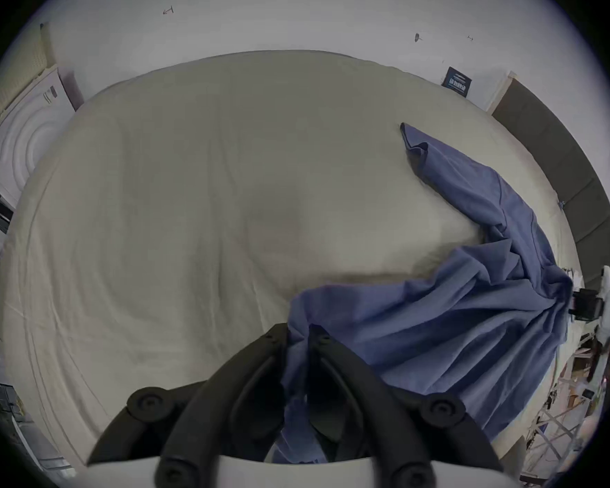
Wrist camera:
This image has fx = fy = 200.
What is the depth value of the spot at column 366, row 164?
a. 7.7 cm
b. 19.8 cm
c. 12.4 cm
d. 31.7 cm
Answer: b
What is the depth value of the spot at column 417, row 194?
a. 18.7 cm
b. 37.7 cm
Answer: a
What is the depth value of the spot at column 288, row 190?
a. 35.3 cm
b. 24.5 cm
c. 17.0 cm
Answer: c
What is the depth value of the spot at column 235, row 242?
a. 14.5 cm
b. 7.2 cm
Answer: a
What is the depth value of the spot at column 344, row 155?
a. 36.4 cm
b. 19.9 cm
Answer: b
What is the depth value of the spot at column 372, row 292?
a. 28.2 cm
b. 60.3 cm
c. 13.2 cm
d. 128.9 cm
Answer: c
